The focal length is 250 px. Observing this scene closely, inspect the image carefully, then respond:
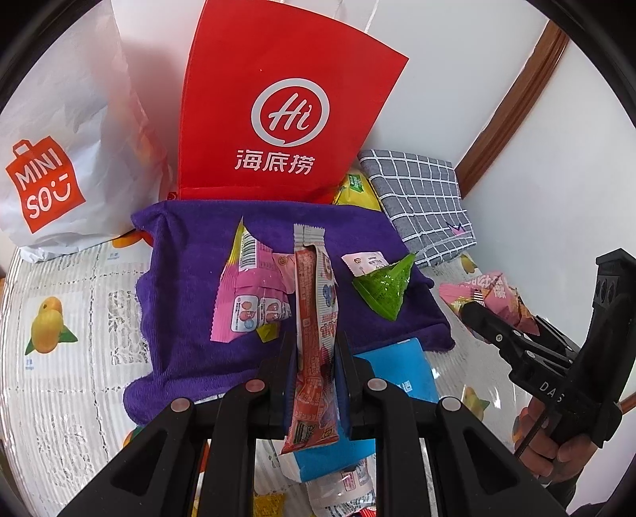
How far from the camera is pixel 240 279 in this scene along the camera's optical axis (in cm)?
18.5

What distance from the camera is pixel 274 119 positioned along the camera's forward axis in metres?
0.212

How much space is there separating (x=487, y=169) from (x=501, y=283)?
59.7 cm

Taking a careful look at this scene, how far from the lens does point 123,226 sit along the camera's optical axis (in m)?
0.217

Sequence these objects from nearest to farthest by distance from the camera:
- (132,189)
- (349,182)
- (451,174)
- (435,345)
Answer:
(132,189) < (435,345) < (349,182) < (451,174)

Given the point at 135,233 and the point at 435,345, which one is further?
the point at 435,345

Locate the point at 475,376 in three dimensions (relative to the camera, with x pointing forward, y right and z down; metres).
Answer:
(0.299, 0.255, 0.156)

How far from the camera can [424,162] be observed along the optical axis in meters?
0.456

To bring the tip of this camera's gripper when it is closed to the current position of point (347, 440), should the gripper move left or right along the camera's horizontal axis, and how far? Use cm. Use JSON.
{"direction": "right", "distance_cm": 2.5}

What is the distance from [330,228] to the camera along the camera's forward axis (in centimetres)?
35.1

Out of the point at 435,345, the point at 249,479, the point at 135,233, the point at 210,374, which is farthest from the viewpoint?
the point at 435,345

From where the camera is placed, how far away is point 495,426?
9.86 inches

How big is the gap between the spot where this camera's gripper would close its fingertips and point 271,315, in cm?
6.9

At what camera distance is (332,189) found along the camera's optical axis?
33.9 cm

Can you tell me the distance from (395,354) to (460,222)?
0.465m

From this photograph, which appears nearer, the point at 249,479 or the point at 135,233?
the point at 249,479

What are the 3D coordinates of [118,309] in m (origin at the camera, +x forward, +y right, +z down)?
(0.184, -0.194, 0.032)

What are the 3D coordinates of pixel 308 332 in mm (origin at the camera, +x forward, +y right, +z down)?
(100, -2, 23)

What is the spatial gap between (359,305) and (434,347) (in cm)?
12.4

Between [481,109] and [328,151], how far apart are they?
0.501 meters

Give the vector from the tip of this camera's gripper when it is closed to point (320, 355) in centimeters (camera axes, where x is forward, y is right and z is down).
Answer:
(-3.1, 0.3, -0.1)

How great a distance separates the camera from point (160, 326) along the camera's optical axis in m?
0.171

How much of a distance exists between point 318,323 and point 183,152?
228 millimetres

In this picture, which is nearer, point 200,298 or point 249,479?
point 249,479

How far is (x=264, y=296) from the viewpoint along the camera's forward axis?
0.190m

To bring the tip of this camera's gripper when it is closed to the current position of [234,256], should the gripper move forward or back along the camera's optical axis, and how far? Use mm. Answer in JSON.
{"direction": "forward", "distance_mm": 63}

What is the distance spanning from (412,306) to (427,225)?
189 millimetres
